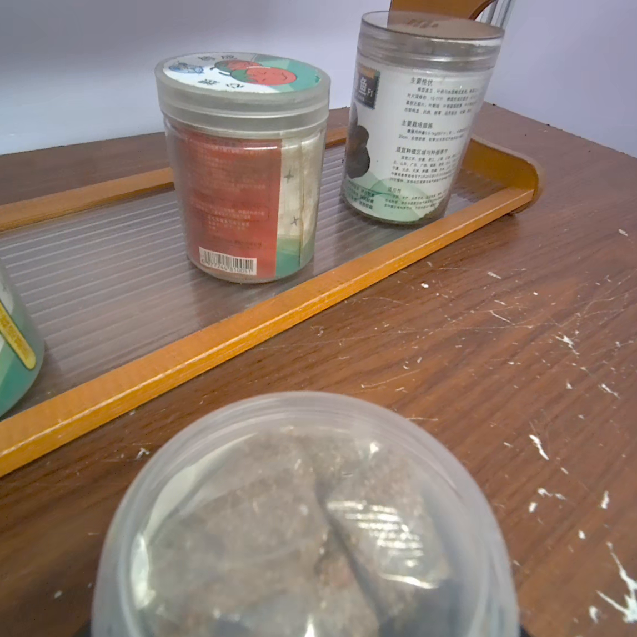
(1) Along the hand's own axes, what displacement gets it to the white-lidded jar located at column 425, row 56, in mm? Roughly is fine.
Solution: Right: 70 mm / up: 135 mm / forward: 194 mm.
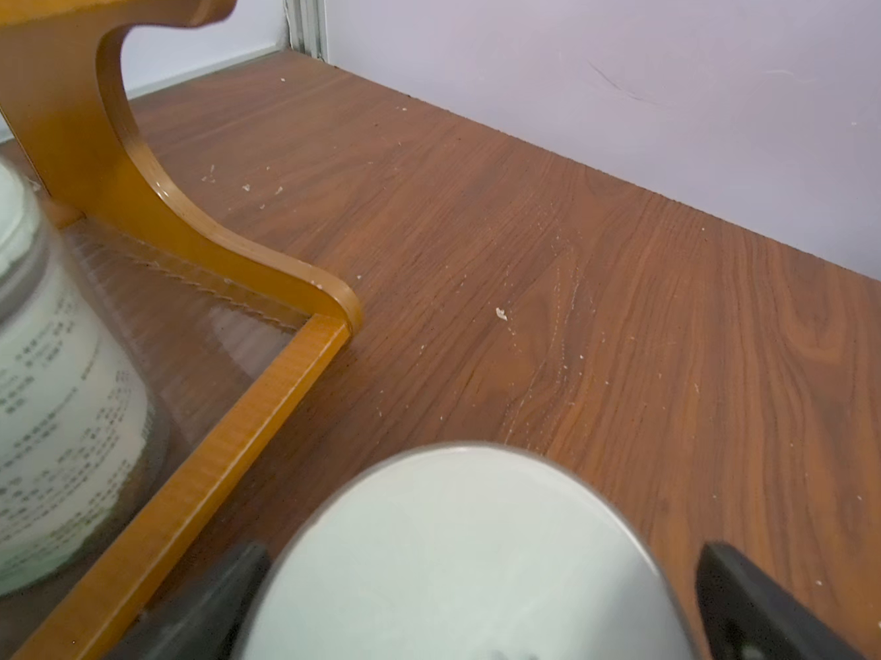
(2) Along the hand's own axes, what displacement gets it to the jar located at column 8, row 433, in mm? Roughly is fine.
Solution: Left: 114 mm / up: 13 mm / forward: 20 mm.
